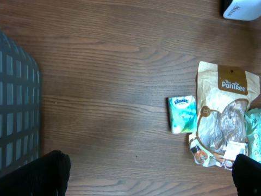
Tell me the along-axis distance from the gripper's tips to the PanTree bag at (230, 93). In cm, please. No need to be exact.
Roughly 27 centimetres.

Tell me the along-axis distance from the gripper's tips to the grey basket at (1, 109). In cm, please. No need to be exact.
Roughly 9 centimetres.

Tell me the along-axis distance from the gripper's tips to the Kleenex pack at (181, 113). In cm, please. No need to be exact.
Roughly 24 centimetres.

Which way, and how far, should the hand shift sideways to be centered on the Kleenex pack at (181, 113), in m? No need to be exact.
Roughly 0.07 metres right.

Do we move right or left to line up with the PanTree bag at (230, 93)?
Right, that's it.

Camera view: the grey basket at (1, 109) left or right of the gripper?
Left, no doubt.

